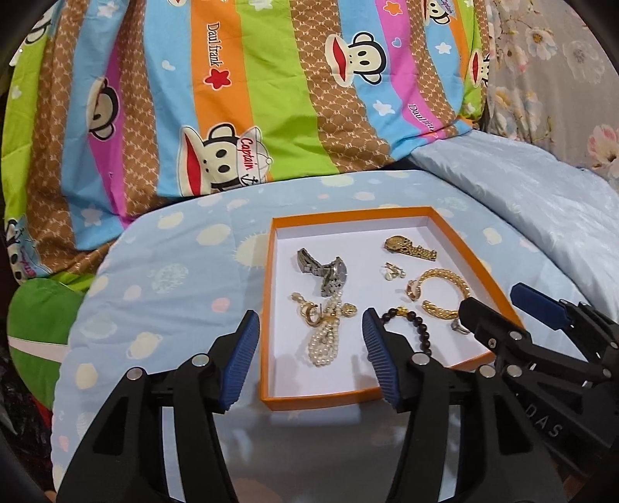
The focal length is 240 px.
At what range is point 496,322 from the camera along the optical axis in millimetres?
92

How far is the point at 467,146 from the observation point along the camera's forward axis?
0.537 meters

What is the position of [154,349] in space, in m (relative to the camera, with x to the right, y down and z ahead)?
(-0.143, 0.091, 0.174)

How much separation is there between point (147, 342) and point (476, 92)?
125.8 cm

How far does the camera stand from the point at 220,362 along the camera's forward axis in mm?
74

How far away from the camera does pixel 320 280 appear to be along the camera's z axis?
0.773 ft

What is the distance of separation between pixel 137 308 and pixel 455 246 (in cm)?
36.3

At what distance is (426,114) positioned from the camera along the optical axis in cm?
57.8

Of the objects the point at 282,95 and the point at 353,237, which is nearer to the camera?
the point at 353,237

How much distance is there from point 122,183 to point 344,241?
54.6cm

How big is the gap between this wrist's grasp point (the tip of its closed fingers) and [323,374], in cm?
6.4

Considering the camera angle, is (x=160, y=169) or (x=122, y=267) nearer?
(x=122, y=267)

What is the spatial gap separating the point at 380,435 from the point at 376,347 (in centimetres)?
8.6

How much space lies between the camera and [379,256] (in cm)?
25.7

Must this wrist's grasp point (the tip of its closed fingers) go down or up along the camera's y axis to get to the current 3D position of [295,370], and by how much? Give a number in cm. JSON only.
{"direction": "down", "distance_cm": 5.5}

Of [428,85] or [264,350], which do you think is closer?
[264,350]

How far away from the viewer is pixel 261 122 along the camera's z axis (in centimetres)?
47.8

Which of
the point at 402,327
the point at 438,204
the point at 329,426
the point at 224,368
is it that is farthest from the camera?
the point at 438,204

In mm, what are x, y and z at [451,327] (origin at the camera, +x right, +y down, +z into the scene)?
(126, 68, 176)

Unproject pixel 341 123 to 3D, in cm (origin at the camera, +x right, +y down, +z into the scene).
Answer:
(7.7, -30.7, 51.4)

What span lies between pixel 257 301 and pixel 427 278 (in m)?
0.174

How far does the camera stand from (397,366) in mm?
72

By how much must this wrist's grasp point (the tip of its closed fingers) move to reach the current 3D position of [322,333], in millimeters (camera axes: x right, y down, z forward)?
(10, 29, 46)

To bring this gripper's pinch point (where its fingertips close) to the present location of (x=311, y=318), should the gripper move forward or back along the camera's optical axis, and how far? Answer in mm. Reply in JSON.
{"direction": "forward", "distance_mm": 71}

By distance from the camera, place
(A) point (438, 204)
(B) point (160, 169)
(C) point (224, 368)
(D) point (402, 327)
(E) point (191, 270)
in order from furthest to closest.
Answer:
(B) point (160, 169)
(A) point (438, 204)
(E) point (191, 270)
(D) point (402, 327)
(C) point (224, 368)

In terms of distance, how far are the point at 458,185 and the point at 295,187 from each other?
321 millimetres

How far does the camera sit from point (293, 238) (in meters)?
0.290
